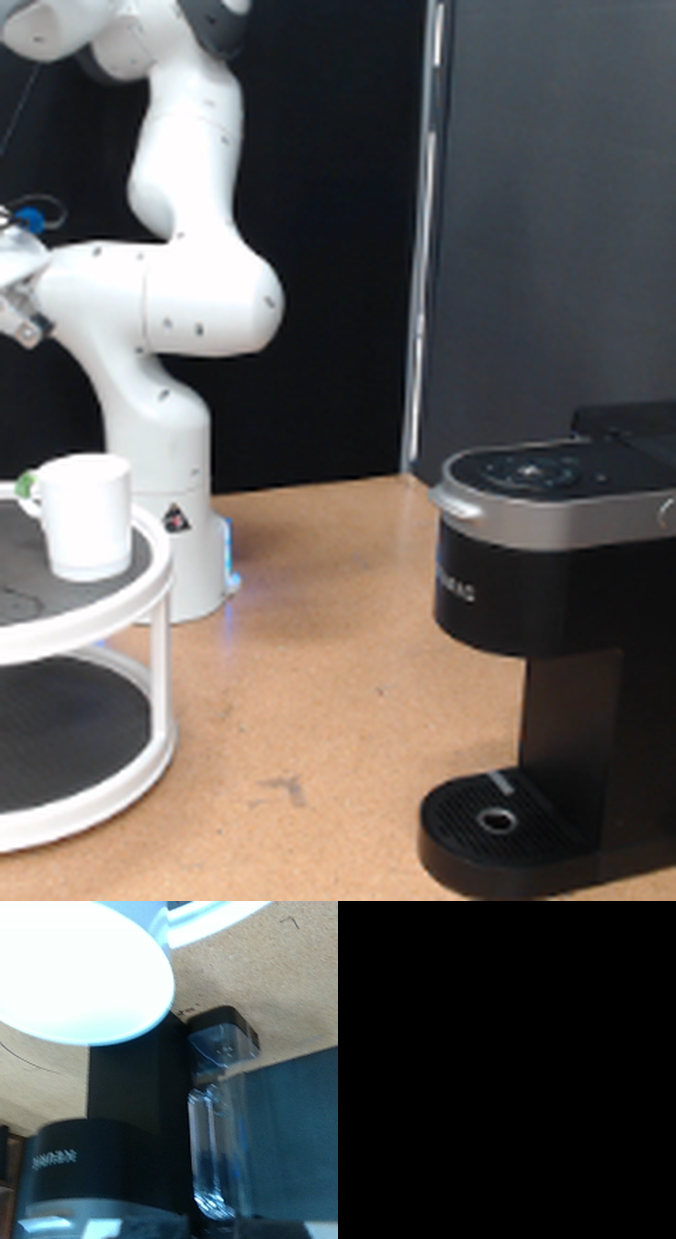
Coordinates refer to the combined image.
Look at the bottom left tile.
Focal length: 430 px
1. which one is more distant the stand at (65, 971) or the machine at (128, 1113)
the machine
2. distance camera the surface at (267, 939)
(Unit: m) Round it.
about 0.49 metres
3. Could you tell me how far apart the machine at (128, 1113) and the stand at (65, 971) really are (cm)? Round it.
about 39 centimetres
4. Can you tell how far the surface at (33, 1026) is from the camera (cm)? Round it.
about 17 centimetres
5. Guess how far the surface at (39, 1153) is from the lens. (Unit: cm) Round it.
about 44 centimetres
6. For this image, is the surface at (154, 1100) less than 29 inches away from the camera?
yes
